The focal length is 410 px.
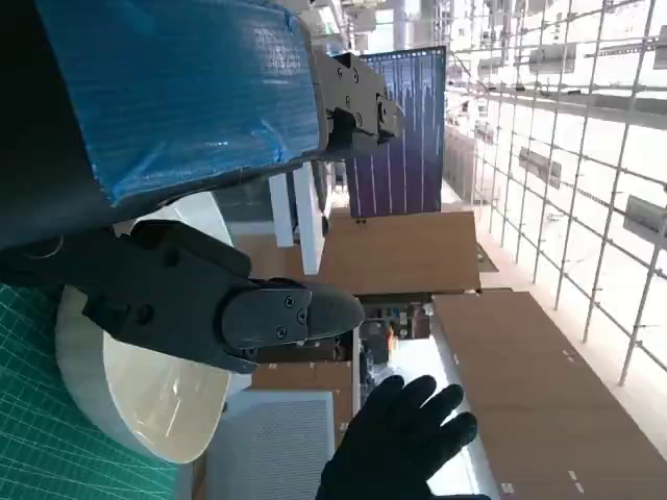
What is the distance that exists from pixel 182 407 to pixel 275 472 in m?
0.708

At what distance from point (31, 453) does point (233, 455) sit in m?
0.860

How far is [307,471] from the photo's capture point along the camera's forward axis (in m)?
0.978

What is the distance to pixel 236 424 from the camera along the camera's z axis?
1.018 meters

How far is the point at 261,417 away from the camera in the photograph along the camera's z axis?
3.351 ft

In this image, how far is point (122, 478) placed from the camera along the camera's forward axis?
12.48 inches

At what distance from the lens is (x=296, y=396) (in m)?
1.032

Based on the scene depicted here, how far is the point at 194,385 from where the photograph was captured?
40.6cm

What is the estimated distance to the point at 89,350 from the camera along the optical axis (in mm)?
239

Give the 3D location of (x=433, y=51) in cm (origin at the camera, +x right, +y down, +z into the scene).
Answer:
(34.8, -69.4, 140.0)

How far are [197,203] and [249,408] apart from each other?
0.769 meters

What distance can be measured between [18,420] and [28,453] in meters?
0.022

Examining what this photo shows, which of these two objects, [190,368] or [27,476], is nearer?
[27,476]

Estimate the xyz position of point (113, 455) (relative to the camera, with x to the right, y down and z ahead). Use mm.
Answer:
(-166, 154, 307)

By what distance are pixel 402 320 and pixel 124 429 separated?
2653 millimetres

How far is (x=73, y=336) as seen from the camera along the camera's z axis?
0.243 metres

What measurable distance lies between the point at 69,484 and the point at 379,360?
8.310 ft

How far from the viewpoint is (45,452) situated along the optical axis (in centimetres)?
24.3

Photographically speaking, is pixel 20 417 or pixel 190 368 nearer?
pixel 20 417

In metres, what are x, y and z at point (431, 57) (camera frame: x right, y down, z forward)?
(0.347, -0.677, 1.410)
